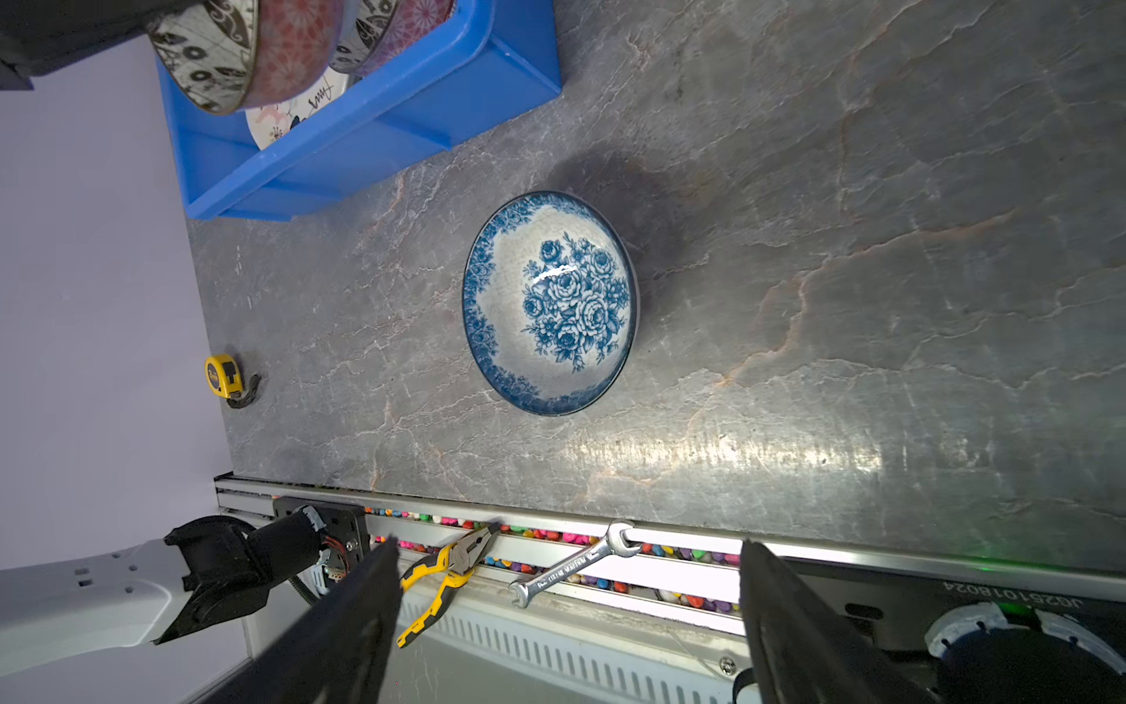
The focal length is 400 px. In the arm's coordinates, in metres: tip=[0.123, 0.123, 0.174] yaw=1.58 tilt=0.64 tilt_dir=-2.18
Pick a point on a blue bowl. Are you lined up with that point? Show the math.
Blue bowl: at (548, 304)
Where the gripper would land if lowered straight down: (708, 400)
Offset right in the picture ≈ -0.105 m
Offset up in the picture ≈ 0.052 m
Picture right, in the arm's axes = (cos(yaw), sin(yaw)) = (cos(1.58), sin(1.58)) = (-0.009, 1.000)
Picture up, in the arm's axes = (-sin(yaw), cos(yaw)) = (-1.000, -0.009)
Move = offset right × picture right + offset up × picture up = -0.105 × (-0.009, 1.000) + 0.052 × (-1.000, -0.009) = (-0.051, -0.105) m
New position = tip + move = (0.123, 0.123) + (-0.051, -0.105) = (0.072, 0.018) m
Distance to move = √((-0.051)² + (-0.105)²) = 0.117 m
Lined up (within 0.02 m)? 0.117 ≥ 0.02, so no
